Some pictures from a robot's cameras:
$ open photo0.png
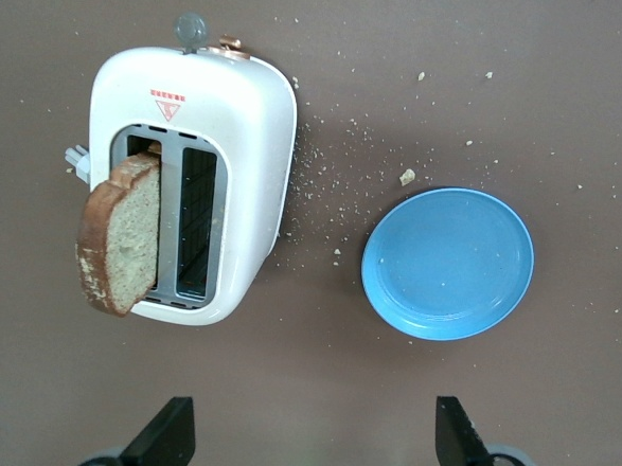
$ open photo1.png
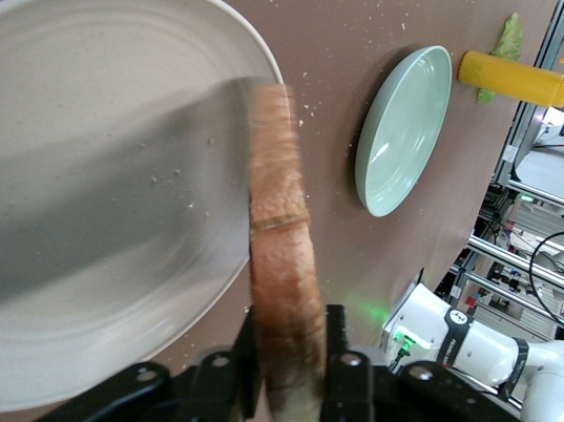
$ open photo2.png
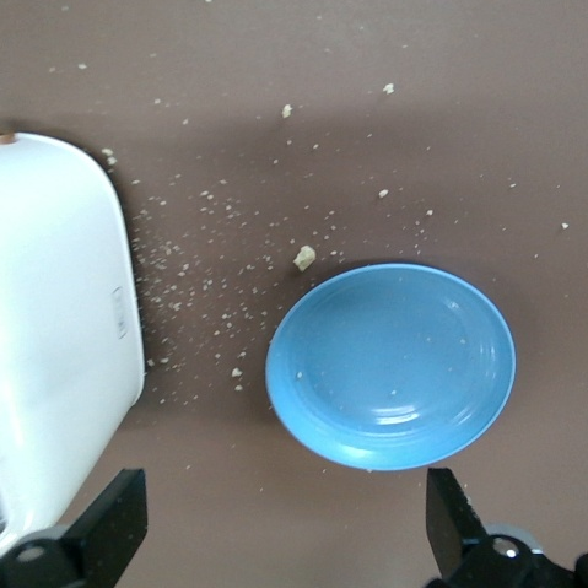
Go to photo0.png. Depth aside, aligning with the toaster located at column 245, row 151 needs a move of 61 millimeters to the left and 122 millimeters up.
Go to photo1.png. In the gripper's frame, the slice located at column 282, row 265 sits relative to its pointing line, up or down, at 38 millimeters up.
